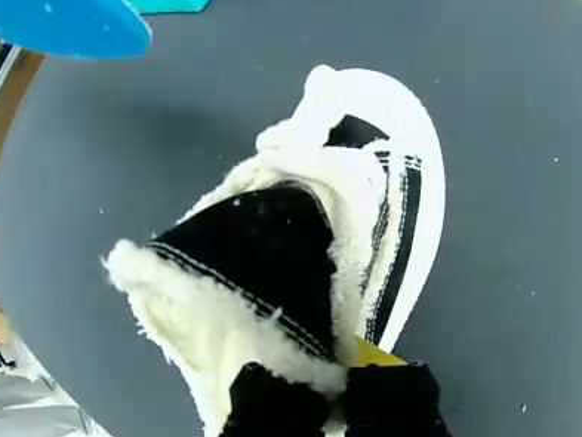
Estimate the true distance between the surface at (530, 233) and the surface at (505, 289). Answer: 0.047 metres.
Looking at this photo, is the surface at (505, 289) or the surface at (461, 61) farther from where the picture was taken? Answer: The surface at (461, 61).
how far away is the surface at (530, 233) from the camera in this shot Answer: 0.179 metres.
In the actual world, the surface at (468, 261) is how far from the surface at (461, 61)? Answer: 0.168 metres.
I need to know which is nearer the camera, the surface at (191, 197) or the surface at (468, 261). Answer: The surface at (468, 261).
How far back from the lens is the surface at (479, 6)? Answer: 0.216 metres.
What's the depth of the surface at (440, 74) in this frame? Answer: 0.214 metres.
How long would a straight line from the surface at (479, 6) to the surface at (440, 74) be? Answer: 0.115 metres.
